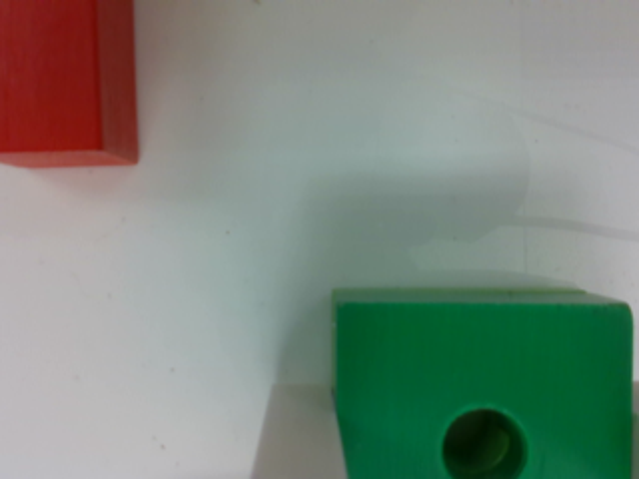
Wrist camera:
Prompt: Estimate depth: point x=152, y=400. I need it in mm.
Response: 155

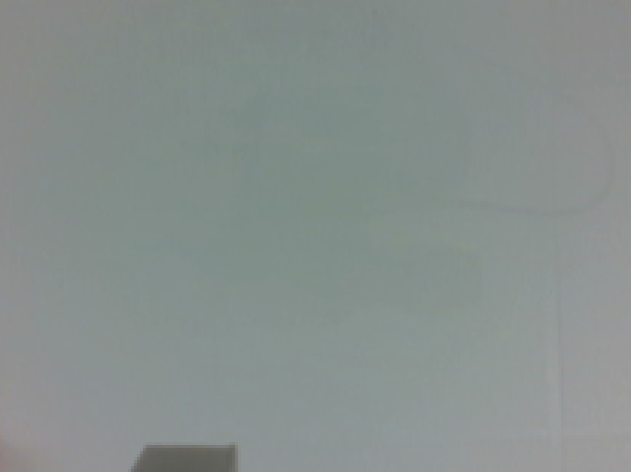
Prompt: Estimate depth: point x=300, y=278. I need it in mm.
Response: 303

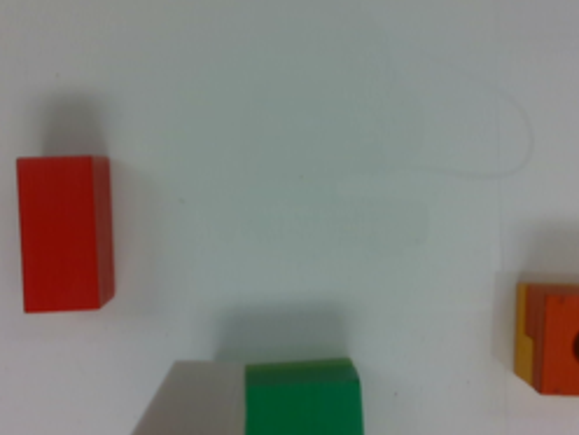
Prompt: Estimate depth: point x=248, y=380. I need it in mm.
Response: 288

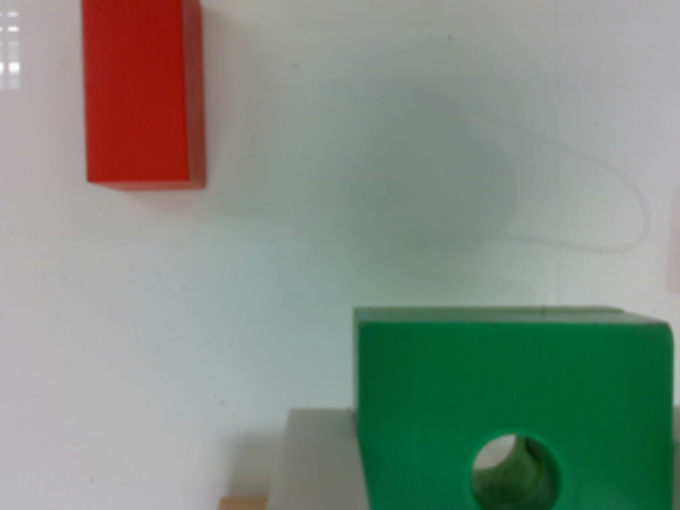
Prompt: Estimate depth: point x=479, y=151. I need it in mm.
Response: 216

